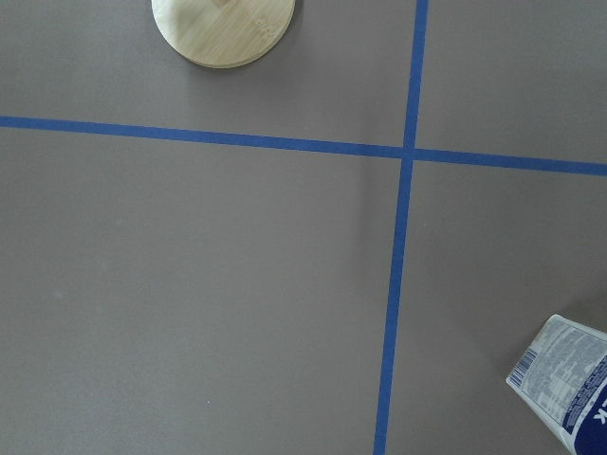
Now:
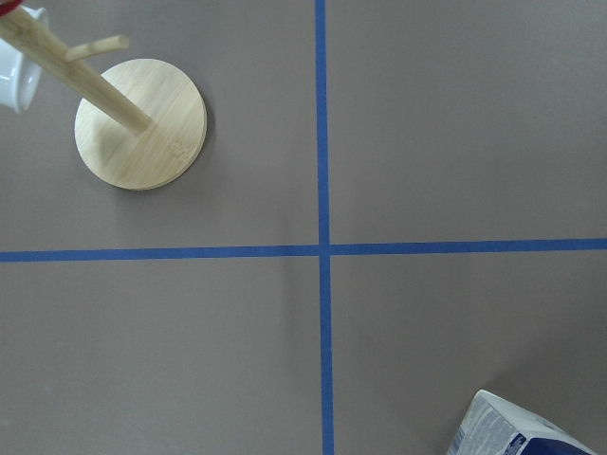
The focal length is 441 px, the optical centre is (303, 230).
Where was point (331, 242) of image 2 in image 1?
[416, 145]
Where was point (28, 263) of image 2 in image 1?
[91, 134]
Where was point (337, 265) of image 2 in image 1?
[419, 171]
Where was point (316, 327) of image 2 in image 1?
[390, 233]
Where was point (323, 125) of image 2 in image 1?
[423, 17]
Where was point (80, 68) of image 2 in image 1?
out of view
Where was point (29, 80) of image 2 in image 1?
out of view
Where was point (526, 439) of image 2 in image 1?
out of view
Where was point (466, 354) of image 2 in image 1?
[544, 276]
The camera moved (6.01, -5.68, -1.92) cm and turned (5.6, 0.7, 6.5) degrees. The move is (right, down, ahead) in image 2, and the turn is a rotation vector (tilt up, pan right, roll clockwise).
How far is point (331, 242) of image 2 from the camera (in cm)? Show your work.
Match in image 1: (416, 145)
Lens distortion: small
With the camera's turn undone = (416, 145) rotated by (-5.6, -0.7, -6.5) degrees = (401, 177)
Parallax in x = 401 - 331 = 70 px
Pixels from centre = 401 - 303 = 98 px
Depth = (focal length · move right - pixels from centre · move ahead) / parallax = (441 · 6.01 - 98 · (-1.92)) / 70 = (2650.41 - (-188.16)) / 70 = 2838.57 / 70 = 40.6 cm
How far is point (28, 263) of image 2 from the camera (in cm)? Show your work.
Match in image 1: (91, 134)
Lens distortion: small
With the camera's turn undone = (91, 134) rotated by (-5.6, -0.7, -6.5) degrees = (80, 202)
Parallax in y = 202 - 263 = -61 px
Pixels from centre = 202 - 230 = -28 px
Depth = (focal length · move down - pixels from centre · move ahead) / parallax = (441 · (-5.68) - (-28) · (-1.92)) / (-61) = (-2504.88 - 53.76) / (-61) = -2558.64 / (-61) = 41.9 cm
